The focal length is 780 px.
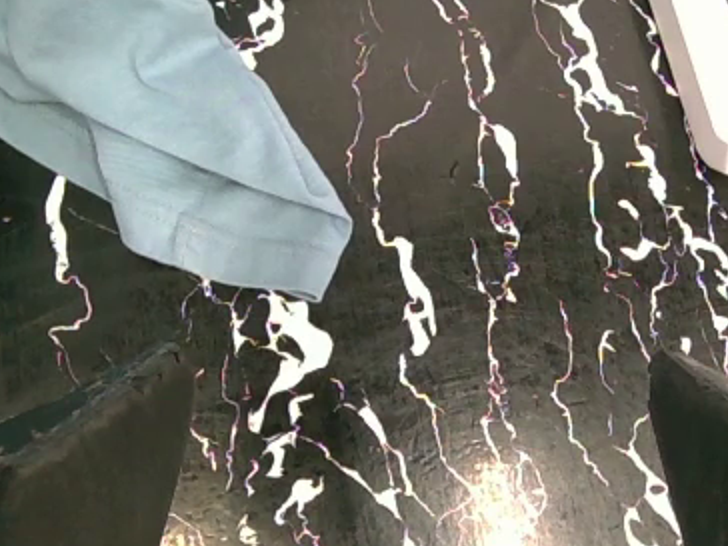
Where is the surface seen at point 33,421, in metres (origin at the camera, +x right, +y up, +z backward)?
(-0.043, -0.019, -0.106)

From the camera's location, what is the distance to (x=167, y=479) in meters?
0.136

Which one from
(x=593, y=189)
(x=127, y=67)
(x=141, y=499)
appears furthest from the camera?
(x=593, y=189)

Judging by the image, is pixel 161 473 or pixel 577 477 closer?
pixel 161 473

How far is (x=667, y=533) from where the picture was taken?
32.3cm

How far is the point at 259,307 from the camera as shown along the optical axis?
33.4 cm

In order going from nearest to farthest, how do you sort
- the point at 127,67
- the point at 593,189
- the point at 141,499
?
the point at 141,499 < the point at 127,67 < the point at 593,189

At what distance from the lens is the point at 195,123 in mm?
330

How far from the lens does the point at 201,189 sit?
1.087ft

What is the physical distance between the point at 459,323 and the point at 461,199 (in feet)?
0.187

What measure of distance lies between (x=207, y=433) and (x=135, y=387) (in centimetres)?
20.7

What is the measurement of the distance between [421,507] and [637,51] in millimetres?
243

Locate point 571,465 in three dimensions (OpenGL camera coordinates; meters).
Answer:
(0.088, -0.082, -0.327)

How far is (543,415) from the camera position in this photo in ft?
1.087

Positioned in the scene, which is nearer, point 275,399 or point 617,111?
point 275,399

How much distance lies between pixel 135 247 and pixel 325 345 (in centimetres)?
8.7

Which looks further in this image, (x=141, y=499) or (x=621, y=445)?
(x=621, y=445)

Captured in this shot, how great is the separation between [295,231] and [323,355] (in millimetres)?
54

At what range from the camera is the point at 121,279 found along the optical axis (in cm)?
33.2

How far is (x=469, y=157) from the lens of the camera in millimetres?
357

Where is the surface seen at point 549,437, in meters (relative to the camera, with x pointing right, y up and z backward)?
(0.079, -0.070, -0.329)

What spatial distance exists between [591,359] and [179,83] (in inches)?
8.36

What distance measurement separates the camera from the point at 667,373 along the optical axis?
0.139 m
